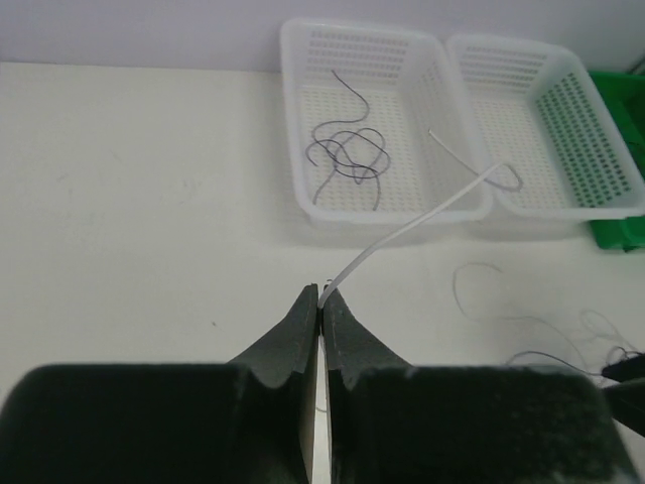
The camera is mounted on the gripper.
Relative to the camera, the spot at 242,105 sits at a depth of 63.5 centimetres.
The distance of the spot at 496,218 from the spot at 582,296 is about 18.3 centimetres.
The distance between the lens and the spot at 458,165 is 57.5 centimetres.
